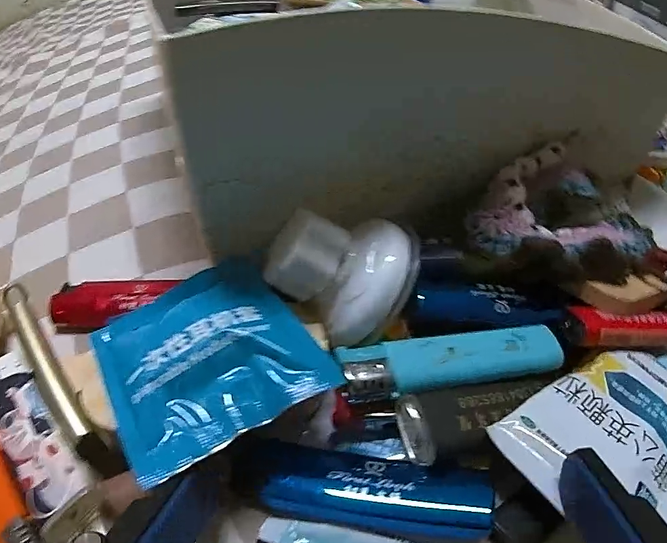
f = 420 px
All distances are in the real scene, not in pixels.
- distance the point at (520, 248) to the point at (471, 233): 2.1 cm
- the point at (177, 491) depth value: 8.5 cm
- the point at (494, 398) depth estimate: 12.1 cm
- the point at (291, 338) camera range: 12.1 cm
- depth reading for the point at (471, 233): 16.1 cm
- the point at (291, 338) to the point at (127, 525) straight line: 7.0 cm
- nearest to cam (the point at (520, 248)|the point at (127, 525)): The point at (127, 525)
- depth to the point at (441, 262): 16.0 cm
